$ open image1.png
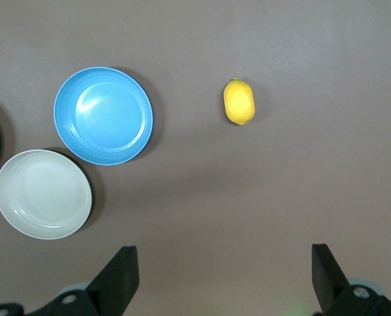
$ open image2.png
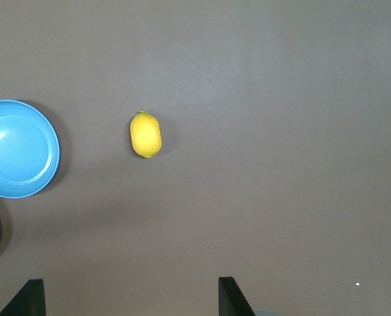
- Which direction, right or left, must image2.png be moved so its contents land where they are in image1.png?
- Right.
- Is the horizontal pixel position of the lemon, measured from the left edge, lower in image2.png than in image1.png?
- Yes.
